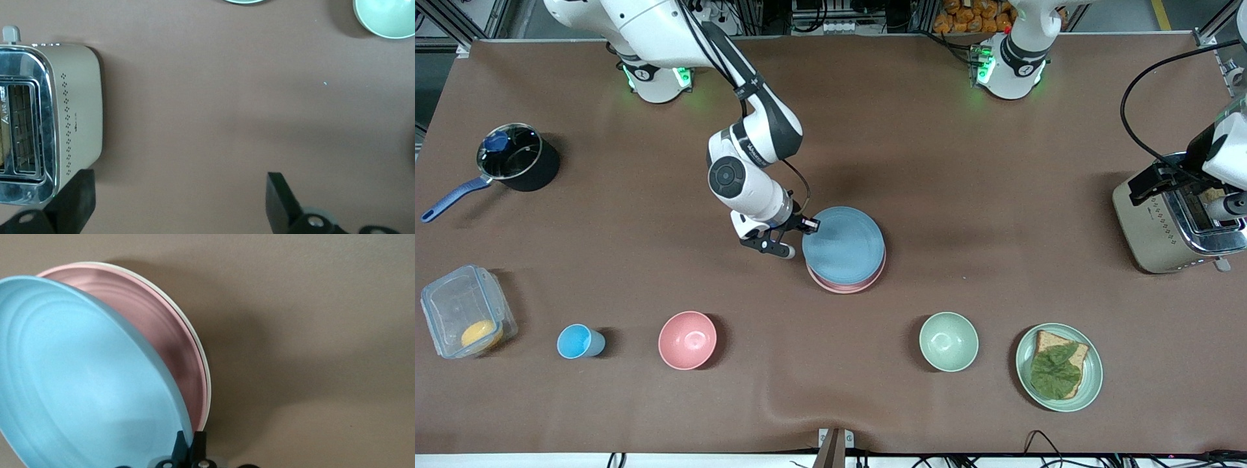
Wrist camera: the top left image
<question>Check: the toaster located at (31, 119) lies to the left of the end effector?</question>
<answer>yes</answer>
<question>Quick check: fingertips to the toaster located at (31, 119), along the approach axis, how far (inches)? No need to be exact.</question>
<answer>11 in forward.</answer>
